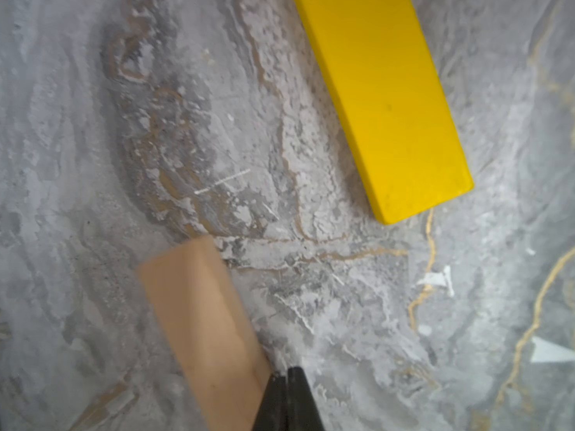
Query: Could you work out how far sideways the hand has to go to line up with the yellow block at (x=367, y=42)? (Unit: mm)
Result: My estimate is 25 mm to the right.
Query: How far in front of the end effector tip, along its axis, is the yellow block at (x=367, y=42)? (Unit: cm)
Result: It's 3.5 cm.
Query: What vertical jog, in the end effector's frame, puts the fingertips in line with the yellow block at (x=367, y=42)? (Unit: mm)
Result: Move the gripper 101 mm up.
